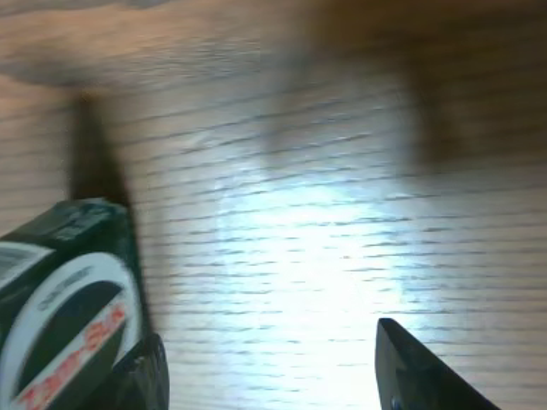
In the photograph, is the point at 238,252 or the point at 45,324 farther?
the point at 238,252

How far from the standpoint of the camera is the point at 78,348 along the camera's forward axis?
0.122m

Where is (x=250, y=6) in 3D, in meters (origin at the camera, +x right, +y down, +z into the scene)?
(-0.006, -0.048, 0.110)

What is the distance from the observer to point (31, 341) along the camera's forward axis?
0.347 feet

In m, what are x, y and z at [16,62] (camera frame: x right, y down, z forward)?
(-0.075, -0.042, 0.130)

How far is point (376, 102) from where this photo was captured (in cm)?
11.3

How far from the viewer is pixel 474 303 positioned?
0.427 ft

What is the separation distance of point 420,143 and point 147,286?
0.322 ft

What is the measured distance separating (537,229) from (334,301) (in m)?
0.058

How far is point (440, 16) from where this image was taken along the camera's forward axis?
10.2 centimetres

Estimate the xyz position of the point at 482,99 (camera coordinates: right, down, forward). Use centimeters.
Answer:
(4.9, -2.5, 10.8)

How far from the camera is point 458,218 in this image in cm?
12.1

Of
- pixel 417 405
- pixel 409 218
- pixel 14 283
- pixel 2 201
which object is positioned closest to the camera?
pixel 417 405

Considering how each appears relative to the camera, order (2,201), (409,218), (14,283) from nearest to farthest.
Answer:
(14,283) < (409,218) < (2,201)

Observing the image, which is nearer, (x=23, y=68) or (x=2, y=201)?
(x=23, y=68)

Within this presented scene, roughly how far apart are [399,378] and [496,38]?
0.075m

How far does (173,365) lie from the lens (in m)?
0.167

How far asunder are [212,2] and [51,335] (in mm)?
92

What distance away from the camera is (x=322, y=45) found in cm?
11.0

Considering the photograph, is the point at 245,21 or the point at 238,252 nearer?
the point at 245,21

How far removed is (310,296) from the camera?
0.464ft

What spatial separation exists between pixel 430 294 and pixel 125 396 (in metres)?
0.092

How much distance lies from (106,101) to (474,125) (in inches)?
3.86
